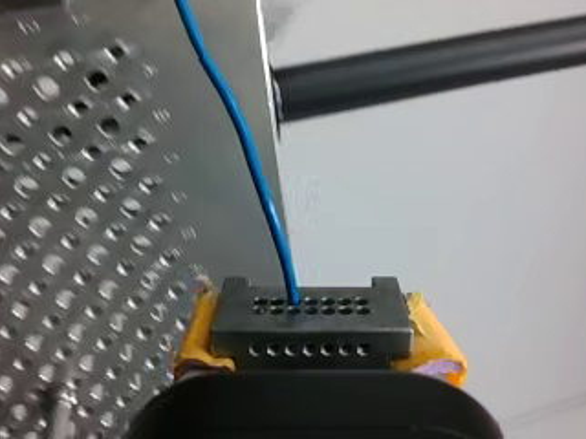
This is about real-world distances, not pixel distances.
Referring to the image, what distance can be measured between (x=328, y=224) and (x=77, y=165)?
0.82m

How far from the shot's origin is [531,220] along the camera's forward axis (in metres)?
1.17

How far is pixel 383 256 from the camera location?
1.11 meters

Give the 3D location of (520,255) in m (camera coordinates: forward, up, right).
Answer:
(1.202, -0.078, 0.499)

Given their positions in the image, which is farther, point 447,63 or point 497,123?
point 497,123

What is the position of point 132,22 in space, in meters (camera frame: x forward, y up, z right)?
(0.230, 0.080, -0.065)

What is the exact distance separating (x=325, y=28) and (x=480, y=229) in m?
0.55

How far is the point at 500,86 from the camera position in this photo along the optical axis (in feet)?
3.38

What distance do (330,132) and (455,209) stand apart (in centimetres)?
32.2

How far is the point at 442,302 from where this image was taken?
120.0 centimetres

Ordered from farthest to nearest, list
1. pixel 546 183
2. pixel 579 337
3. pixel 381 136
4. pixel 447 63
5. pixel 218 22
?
pixel 579 337 → pixel 546 183 → pixel 381 136 → pixel 447 63 → pixel 218 22

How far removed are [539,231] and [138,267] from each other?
3.611 feet

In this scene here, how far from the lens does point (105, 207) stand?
0.842 ft

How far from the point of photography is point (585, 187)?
3.850 ft

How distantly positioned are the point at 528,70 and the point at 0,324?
0.31 meters

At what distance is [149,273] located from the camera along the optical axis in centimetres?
27.5

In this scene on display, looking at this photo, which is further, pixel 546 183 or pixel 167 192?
pixel 546 183

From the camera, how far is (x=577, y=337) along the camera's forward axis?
1.35 metres

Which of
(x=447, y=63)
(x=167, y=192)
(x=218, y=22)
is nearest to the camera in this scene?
(x=218, y=22)

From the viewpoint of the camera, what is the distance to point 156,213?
0.866ft

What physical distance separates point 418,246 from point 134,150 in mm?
937

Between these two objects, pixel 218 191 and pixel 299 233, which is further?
pixel 299 233

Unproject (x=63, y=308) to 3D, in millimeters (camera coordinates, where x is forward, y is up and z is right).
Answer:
(271, -43, -112)
